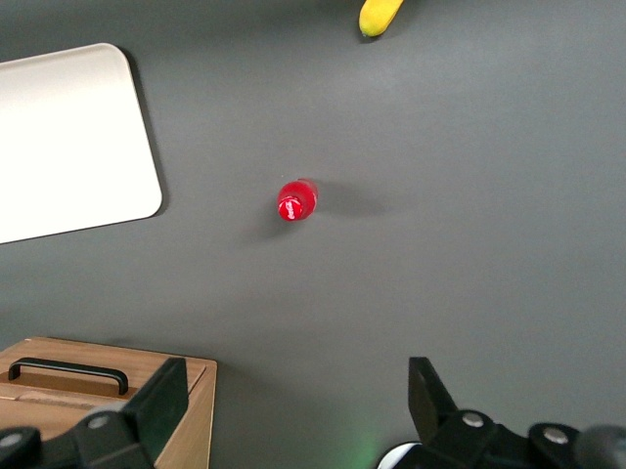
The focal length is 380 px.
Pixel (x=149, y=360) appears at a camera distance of 61.3 cm.
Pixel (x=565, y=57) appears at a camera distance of 55.7 cm.
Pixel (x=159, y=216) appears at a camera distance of 60.4 cm.
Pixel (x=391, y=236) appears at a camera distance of 60.8 cm.
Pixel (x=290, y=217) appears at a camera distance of 42.9 cm.
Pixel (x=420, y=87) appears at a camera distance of 56.6 cm.
